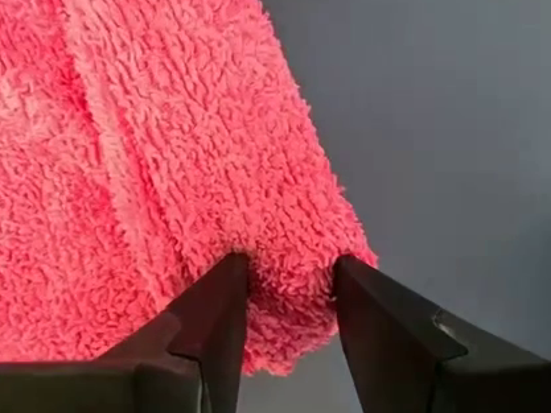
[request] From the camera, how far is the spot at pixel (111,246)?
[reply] 10.8 centimeters
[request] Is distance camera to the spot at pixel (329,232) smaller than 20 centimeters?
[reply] yes
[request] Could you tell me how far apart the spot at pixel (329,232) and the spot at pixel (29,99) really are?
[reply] 8.2 centimeters
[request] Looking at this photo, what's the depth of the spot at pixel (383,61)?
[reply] 11.1 centimeters
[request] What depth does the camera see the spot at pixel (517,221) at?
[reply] 11.9 centimeters
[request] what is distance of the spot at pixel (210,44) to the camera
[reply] 10.2 centimeters
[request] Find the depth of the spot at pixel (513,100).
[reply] 11.7 centimeters
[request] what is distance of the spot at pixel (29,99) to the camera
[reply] 10.3 centimeters
